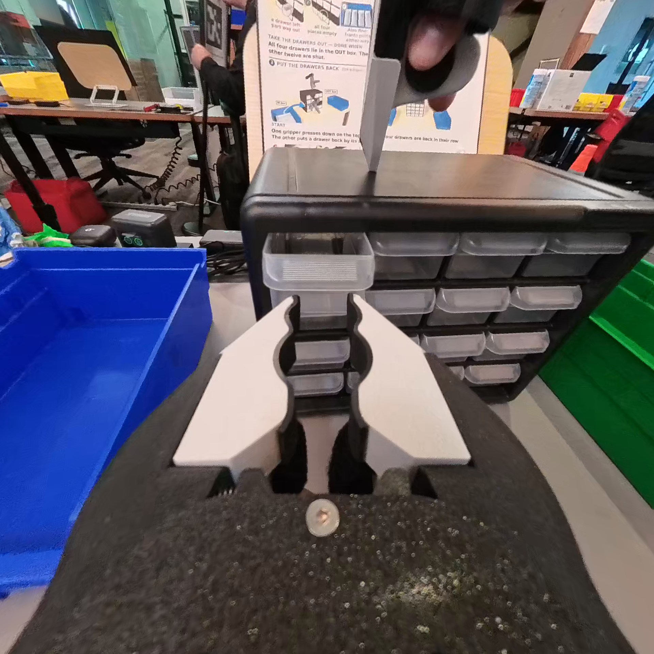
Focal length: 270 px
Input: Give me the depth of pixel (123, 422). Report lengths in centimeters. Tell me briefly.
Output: The distance between the lens and pixel (123, 422) is 17 centimeters.
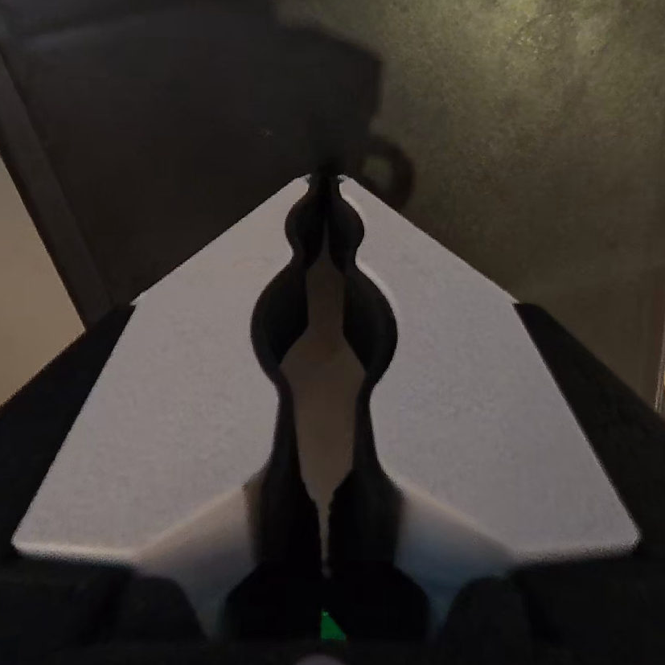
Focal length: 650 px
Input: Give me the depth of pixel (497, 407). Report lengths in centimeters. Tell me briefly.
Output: The distance between the lens and pixel (497, 407) is 8 centimeters.
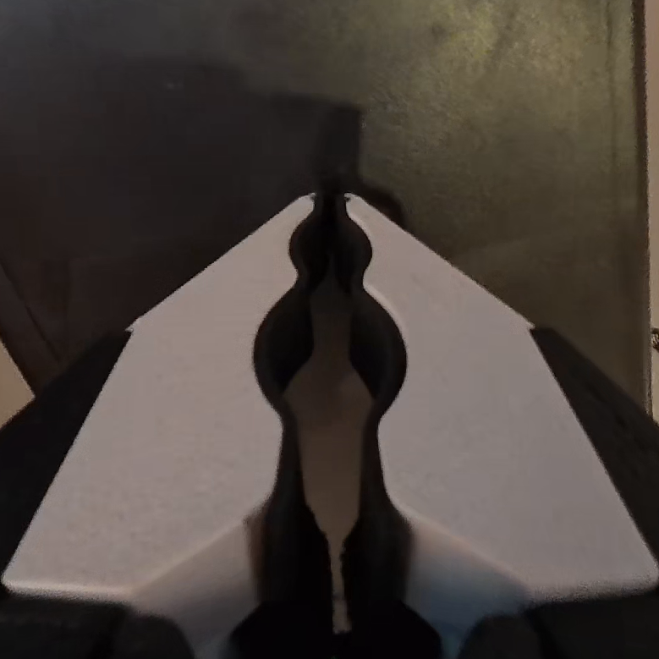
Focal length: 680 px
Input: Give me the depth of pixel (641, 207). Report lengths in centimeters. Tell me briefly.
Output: The distance between the lens and pixel (641, 207) is 16 centimeters.
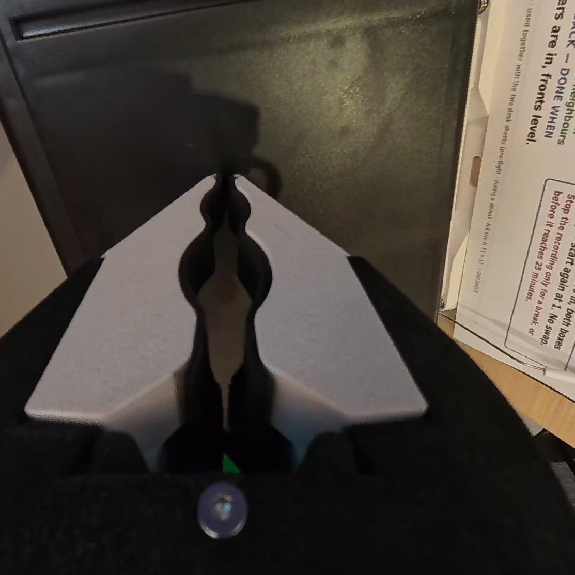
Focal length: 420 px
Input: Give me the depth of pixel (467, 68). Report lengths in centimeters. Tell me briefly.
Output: The distance between the lens and pixel (467, 68) is 14 centimeters.
